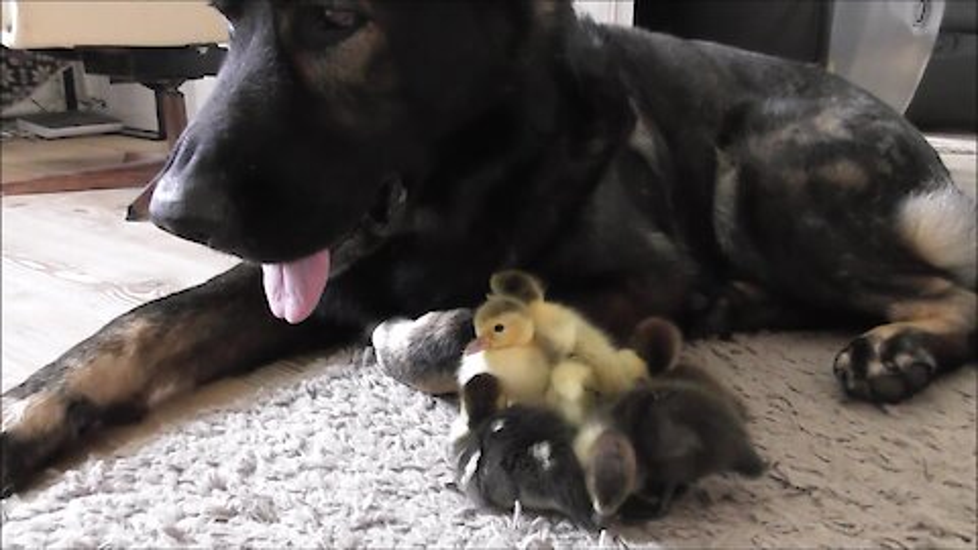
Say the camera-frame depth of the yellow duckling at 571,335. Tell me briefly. The yellow duckling at 571,335 sits 95.7 cm from the camera.
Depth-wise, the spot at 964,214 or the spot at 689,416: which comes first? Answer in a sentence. Of the spot at 964,214 and the spot at 689,416, the one in front from the camera's view is the spot at 689,416.
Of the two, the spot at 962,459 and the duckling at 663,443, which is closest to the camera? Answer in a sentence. Out of the spot at 962,459 and the duckling at 663,443, closest to the camera is the duckling at 663,443.
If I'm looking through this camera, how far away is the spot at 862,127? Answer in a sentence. In camera coordinates, the spot at 862,127 has a depth of 125.2 cm.
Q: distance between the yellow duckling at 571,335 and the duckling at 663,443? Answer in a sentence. The 3D distance between the yellow duckling at 571,335 and the duckling at 663,443 comes to 12.1 cm.
